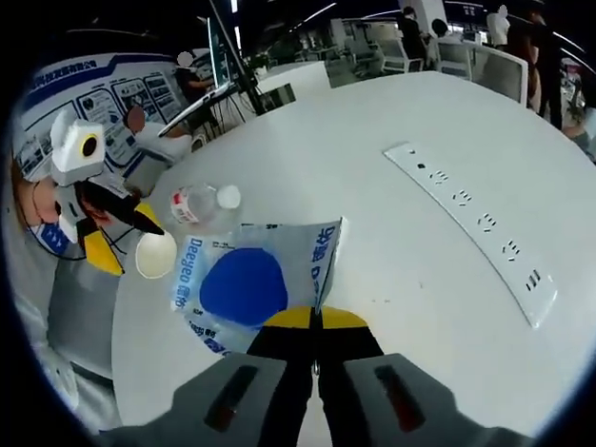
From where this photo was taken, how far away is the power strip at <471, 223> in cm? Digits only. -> 14.7
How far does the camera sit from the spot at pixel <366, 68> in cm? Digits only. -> 316.1
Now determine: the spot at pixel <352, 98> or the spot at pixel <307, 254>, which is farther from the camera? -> spot at pixel <352, 98>
